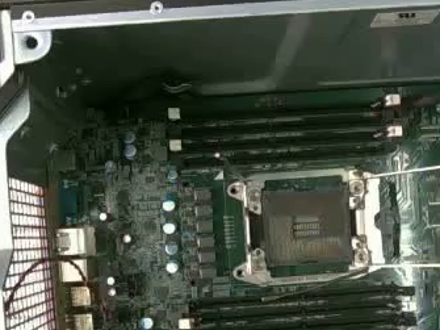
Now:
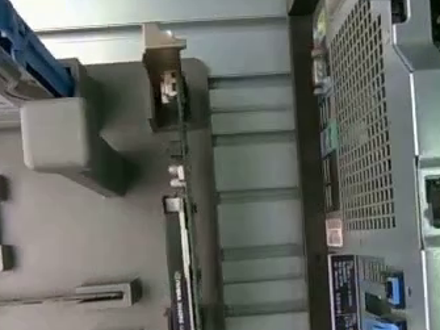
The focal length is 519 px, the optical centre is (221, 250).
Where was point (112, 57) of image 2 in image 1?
out of view
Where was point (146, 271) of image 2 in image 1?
out of view
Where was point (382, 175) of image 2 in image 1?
out of view
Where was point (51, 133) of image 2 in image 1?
out of view
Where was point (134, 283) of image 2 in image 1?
out of view
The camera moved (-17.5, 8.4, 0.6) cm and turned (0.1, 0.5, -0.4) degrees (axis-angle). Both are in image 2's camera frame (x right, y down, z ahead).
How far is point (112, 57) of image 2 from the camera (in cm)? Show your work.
Match in image 1: out of view, so can't triangulate
Estimated depth ≈ 35.8 cm
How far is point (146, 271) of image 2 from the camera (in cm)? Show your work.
Match in image 1: out of view, so can't triangulate
Estimated depth ≈ 35.6 cm
